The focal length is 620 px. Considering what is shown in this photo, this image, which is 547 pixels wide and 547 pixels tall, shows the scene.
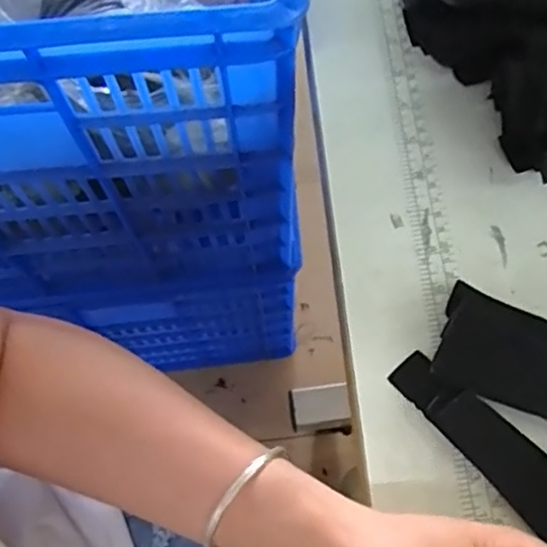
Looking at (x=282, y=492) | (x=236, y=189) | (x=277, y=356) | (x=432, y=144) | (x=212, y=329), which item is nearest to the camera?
(x=282, y=492)

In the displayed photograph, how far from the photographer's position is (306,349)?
3.710ft

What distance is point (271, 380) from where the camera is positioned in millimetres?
1135

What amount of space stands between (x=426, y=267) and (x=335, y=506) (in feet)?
0.501

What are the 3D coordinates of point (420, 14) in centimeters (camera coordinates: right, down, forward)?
(8.5, -14.6, 36.5)

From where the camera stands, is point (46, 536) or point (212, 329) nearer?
point (46, 536)

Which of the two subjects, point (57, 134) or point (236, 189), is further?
point (236, 189)

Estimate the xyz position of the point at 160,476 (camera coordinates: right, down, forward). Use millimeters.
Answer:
(-57, 104, 311)

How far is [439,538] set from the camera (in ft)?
0.838

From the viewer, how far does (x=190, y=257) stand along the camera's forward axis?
0.703m

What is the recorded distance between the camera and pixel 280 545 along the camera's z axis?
28.4cm

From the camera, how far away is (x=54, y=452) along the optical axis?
0.327 metres

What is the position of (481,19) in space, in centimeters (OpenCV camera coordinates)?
(11.3, -13.6, 34.5)

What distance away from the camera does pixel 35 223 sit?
0.620m

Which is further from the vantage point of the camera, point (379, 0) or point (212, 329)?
point (212, 329)

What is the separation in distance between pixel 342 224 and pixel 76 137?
0.779ft

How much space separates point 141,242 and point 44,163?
6.20 inches

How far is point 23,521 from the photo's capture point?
372mm

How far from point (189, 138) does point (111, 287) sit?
28.3 cm

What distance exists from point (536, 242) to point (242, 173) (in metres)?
0.268

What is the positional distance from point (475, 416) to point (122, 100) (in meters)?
0.324

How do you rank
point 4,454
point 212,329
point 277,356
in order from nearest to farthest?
point 4,454 < point 212,329 < point 277,356

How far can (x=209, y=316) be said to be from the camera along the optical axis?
0.885 m
